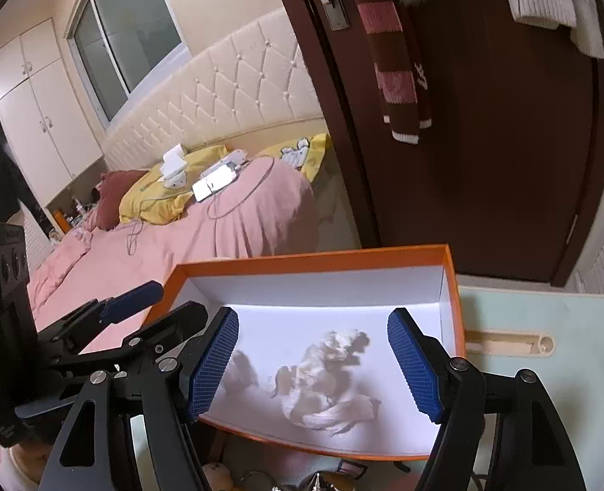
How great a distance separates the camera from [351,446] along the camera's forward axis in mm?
128

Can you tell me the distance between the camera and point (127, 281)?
1.959 feet

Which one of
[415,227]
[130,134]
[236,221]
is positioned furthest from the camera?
[130,134]

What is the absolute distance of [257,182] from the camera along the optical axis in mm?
620

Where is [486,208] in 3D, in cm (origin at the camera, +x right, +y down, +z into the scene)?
(50.4, -10.3, 57.8)

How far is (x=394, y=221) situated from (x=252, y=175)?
0.458 metres

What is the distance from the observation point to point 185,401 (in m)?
0.061

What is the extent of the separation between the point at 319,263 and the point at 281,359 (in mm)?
86

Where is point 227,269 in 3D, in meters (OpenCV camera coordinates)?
(-0.065, 0.021, 0.219)

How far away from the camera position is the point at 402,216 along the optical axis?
761 mm

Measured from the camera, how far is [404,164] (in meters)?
0.632

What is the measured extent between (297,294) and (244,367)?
8.0 cm

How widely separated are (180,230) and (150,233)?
18.5 cm

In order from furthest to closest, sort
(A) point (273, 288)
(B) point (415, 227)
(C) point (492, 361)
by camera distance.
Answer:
(B) point (415, 227), (A) point (273, 288), (C) point (492, 361)

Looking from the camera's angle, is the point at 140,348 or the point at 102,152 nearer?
the point at 140,348

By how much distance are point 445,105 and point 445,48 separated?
136 mm

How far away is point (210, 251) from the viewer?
1.686 feet

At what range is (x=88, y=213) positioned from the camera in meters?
1.357

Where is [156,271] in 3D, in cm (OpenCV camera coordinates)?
(-35.0, 6.4, 55.7)

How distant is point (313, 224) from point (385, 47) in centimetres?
44.5

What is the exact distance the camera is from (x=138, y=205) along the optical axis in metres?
0.809

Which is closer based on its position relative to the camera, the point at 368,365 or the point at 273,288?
the point at 368,365

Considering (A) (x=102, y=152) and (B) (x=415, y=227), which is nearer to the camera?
(B) (x=415, y=227)
